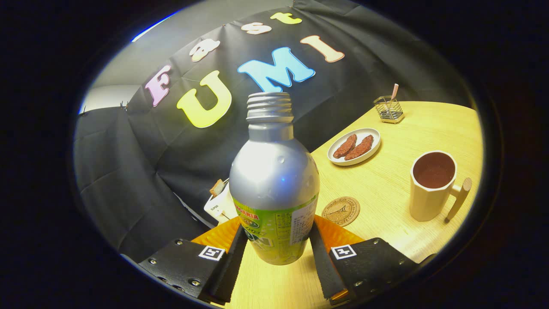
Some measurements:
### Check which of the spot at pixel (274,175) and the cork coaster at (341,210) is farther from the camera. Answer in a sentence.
Of the two, the spot at pixel (274,175) and the cork coaster at (341,210), the farther is the cork coaster at (341,210).

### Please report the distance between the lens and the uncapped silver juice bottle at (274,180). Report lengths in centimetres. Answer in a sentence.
The z-distance from the camera to the uncapped silver juice bottle at (274,180) is 7.4 cm.

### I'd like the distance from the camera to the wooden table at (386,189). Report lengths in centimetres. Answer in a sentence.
The depth of the wooden table at (386,189) is 21.7 cm.

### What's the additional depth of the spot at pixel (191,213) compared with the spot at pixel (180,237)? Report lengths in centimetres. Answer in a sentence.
Subtracting the depth of the spot at pixel (180,237) from that of the spot at pixel (191,213) gives 18.2 cm.

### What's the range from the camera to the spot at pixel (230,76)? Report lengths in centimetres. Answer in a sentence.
The depth of the spot at pixel (230,76) is 54.9 cm.

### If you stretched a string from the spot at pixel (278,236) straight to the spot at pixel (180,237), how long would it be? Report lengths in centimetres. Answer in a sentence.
The actual distance between the spot at pixel (278,236) and the spot at pixel (180,237) is close to 85.1 cm.

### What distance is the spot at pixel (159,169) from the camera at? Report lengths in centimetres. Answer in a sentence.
The depth at the spot at pixel (159,169) is 63.9 cm.

